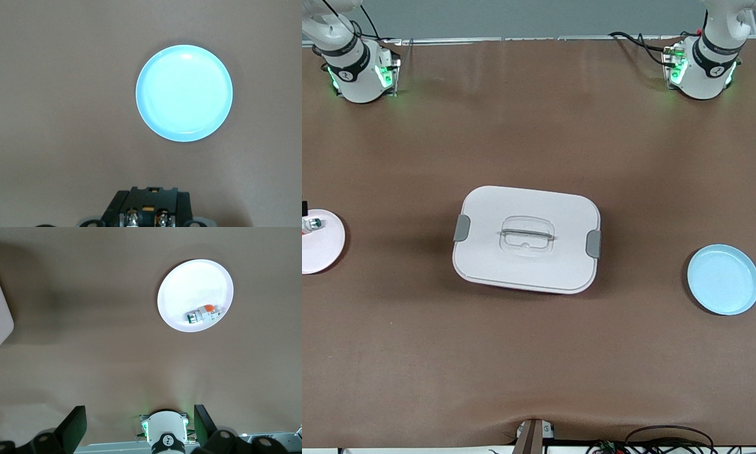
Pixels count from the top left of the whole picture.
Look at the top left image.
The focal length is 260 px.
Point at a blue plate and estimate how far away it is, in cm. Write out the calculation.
Position in the image: (184, 94)
Edge pixels: (150, 59), (218, 127)
Apparent size = √((218 − 150)² + (127 − 59)²) = 96 px
Real size ≈ 18.8 cm
Distance = focal length × real size ÷ apparent size = 260 × 18.8 ÷ 96 = 50.9 cm
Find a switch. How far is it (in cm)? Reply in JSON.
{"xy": [149, 212], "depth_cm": 13.5}
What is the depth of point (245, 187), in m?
0.543
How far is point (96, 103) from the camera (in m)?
0.528
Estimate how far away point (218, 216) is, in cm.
55.7
